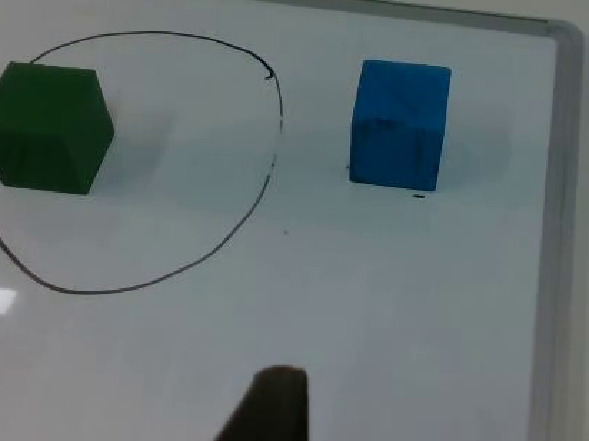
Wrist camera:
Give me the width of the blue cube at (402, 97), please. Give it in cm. 4.7
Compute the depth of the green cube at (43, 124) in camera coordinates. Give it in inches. 17.7
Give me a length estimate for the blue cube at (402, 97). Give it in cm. 6.8
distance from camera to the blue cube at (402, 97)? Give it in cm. 45.9
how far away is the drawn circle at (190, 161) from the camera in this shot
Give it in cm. 50.0
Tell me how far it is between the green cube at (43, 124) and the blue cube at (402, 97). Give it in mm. 186
